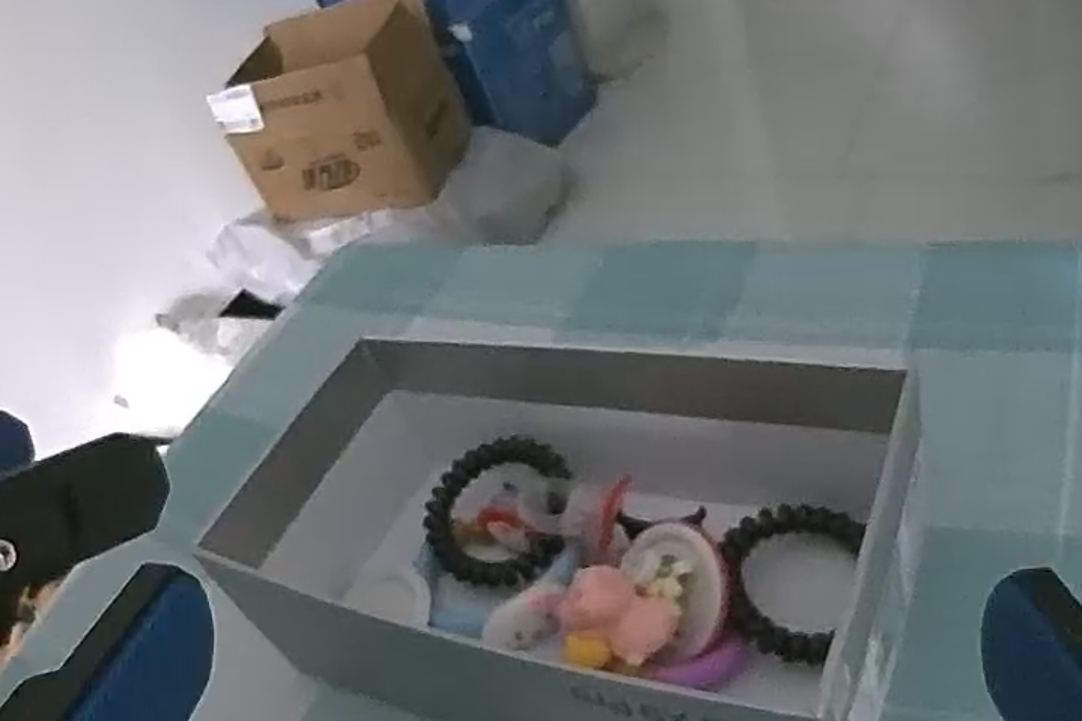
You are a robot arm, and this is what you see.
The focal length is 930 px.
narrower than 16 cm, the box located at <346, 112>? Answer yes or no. no
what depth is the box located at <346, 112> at The box located at <346, 112> sits about 107.0 cm away.
